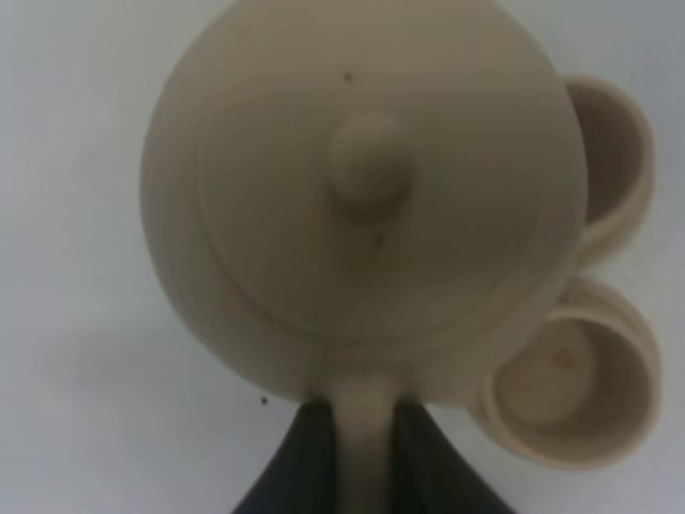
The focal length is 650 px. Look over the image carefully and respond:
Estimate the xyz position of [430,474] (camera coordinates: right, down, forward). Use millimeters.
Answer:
(12, 30, 92)

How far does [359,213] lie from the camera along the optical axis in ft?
0.48

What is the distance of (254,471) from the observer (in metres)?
0.28

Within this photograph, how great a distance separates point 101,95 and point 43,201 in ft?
0.17

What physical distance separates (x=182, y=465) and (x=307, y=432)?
0.678 ft

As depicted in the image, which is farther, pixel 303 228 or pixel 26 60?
pixel 26 60

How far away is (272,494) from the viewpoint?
8.7cm

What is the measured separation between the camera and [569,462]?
0.22m

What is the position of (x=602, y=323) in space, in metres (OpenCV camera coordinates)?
(0.087, 0.021, 0.223)

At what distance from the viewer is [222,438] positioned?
28.6cm

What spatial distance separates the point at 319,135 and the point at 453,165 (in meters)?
0.03

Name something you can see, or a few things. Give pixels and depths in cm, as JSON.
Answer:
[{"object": "pot", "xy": [364, 268], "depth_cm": 14.3}]

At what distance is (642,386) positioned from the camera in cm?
21.8

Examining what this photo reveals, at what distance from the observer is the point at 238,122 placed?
14.5cm

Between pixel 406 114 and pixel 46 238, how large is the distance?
19.9 cm

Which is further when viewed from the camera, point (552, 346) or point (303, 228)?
point (552, 346)

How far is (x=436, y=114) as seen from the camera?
14.3cm
